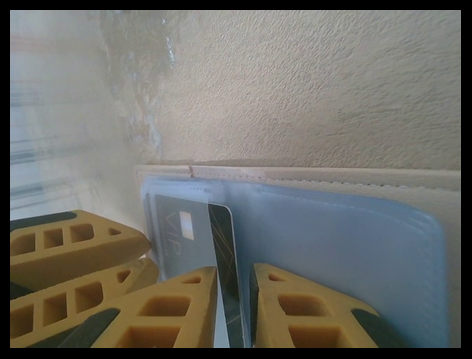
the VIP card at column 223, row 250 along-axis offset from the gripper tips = 1.1 cm
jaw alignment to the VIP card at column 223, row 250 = 0.5 cm left / 0.2 cm up
